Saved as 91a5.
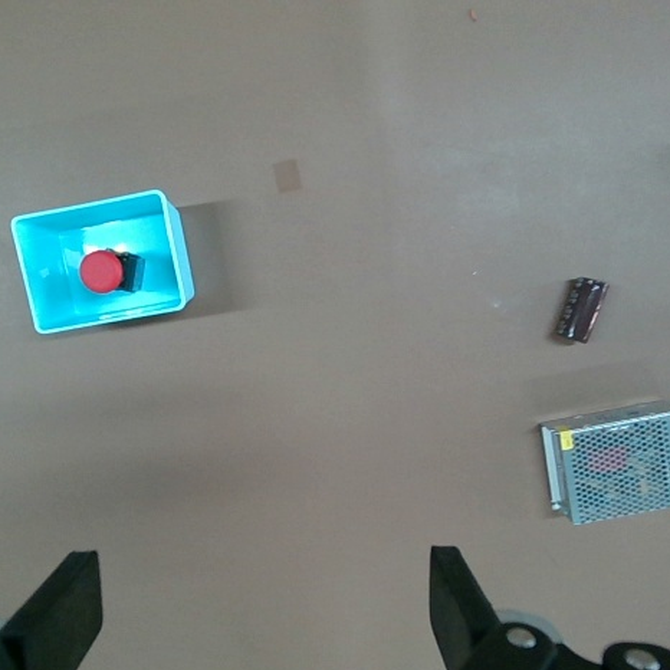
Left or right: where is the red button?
left
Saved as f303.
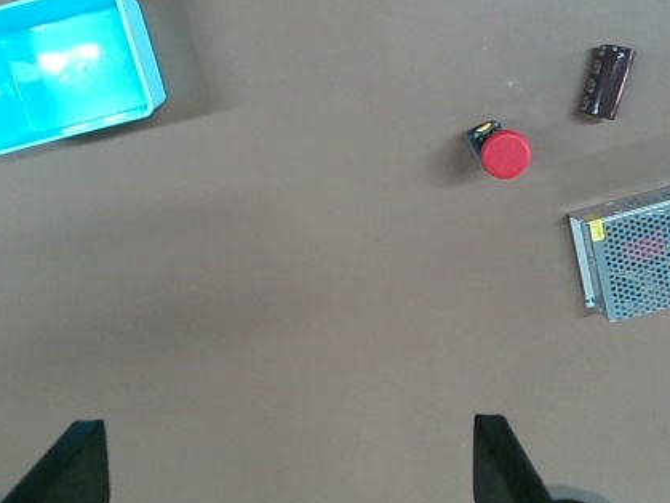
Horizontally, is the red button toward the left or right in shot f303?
right
